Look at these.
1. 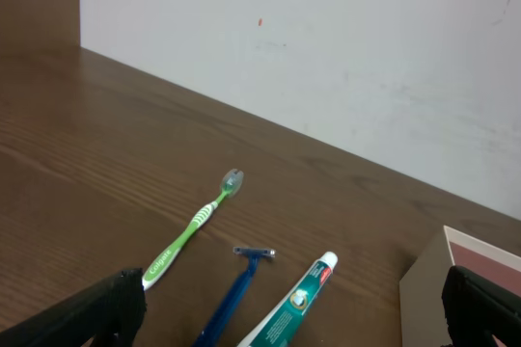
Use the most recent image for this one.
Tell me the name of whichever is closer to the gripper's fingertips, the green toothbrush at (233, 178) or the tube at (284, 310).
the tube
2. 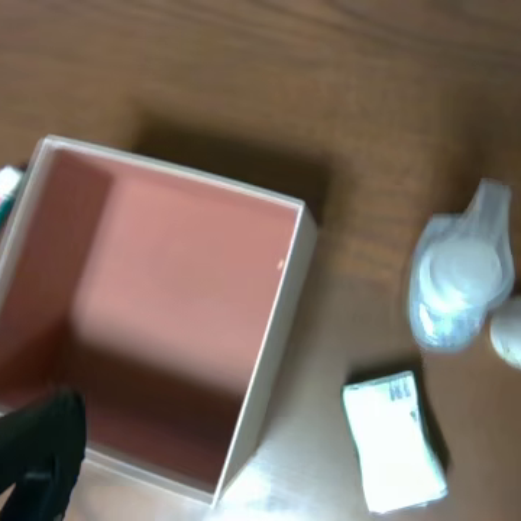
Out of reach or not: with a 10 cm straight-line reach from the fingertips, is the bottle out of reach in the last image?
yes
